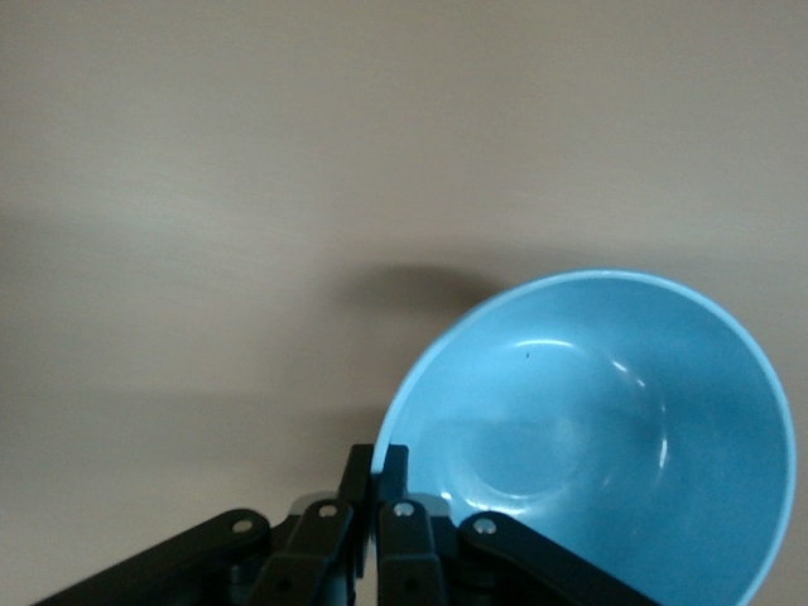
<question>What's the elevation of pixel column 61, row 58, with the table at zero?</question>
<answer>0.0 centimetres</answer>
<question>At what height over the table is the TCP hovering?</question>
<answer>5.3 centimetres</answer>
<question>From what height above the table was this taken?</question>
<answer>20.9 centimetres</answer>
